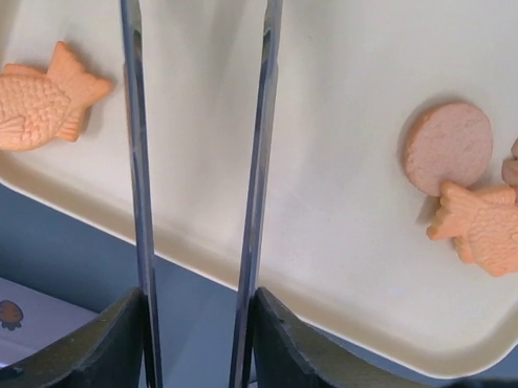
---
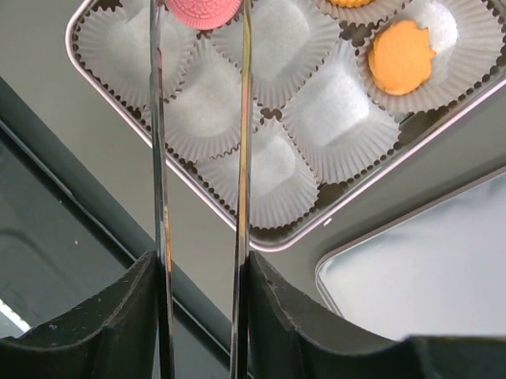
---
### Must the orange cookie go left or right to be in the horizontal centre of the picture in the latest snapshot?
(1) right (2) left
2

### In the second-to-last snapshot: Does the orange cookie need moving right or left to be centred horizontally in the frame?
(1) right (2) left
2

